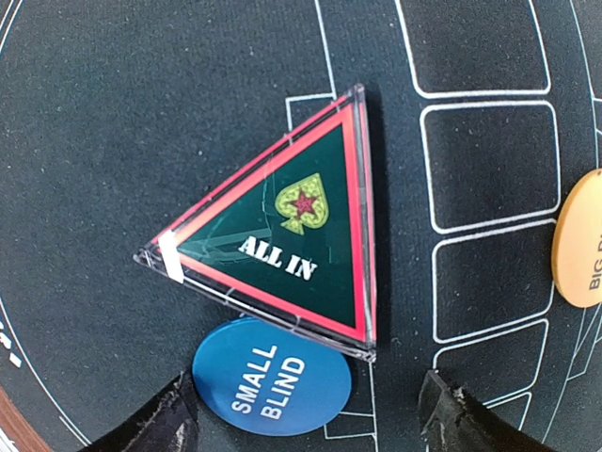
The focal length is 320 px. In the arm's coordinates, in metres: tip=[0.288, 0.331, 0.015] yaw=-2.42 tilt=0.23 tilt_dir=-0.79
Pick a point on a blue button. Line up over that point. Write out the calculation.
Blue button: at (275, 383)
Spot straight below the gripper: (310, 395)
Gap right in the picture: about -0.010 m
Gap up in the picture: about 0.010 m
Picture right, in the arm's axes = (cos(yaw), sin(yaw)) = (cos(-2.42), sin(-2.42)) = (-0.751, -0.661)
Picture up, in the arm's axes = (-sin(yaw), cos(yaw)) = (0.661, -0.751)
Move = gap right * picture right + gap up * picture up = -0.010 * (-0.751, -0.661) + 0.010 * (0.661, -0.751) = (0.014, -0.001) m
New position = tip + move = (0.288, 0.331) + (0.014, -0.001) = (0.302, 0.330) m
Distance to move = sqrt(0.014^2 + (-0.001)^2) = 0.014 m
Already lined up (within 0.02 m)? 0.014 < 0.02, so yes
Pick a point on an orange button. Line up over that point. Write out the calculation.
Orange button: at (578, 235)
Spot straight below the gripper: (310, 395)
Gap right in the picture: about 0.085 m
Gap up in the picture: about 0.052 m
Picture right, in the arm's axes = (cos(yaw), sin(yaw)) = (cos(-2.42), sin(-2.42)) = (-0.751, -0.661)
Picture up, in the arm's axes = (-sin(yaw), cos(yaw)) = (0.661, -0.751)
Move = gap right * picture right + gap up * picture up = 0.085 * (-0.751, -0.661) + 0.052 * (0.661, -0.751) = (-0.029, -0.095) m
New position = tip + move = (0.288, 0.331) + (-0.029, -0.095) = (0.259, 0.236) m
Distance to move = sqrt((-0.029)^2 + (-0.095)^2) = 0.099 m
Already lined up (within 0.02 m)? 0.099 >= 0.02, so no
